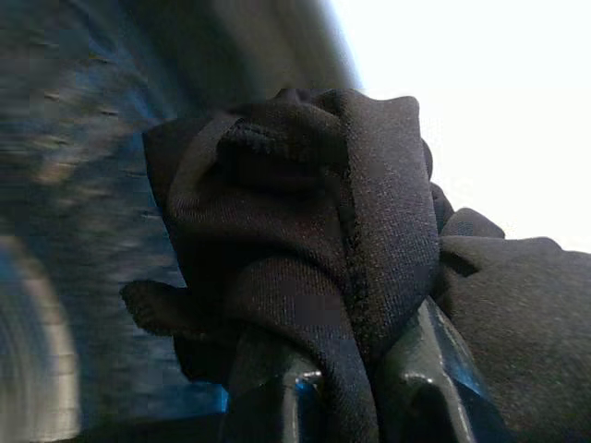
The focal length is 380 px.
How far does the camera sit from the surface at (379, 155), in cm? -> 7.1 cm
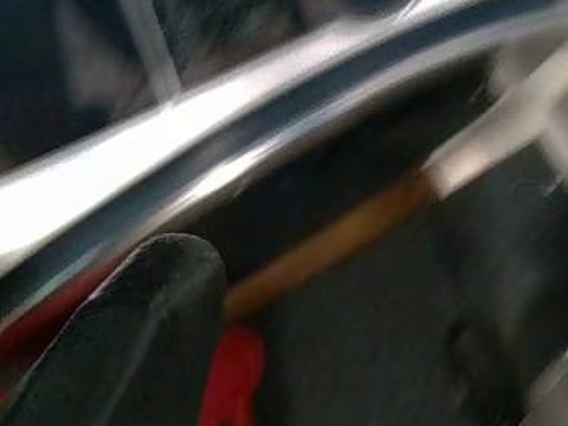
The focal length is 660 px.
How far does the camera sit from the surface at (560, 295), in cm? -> 82.4 cm
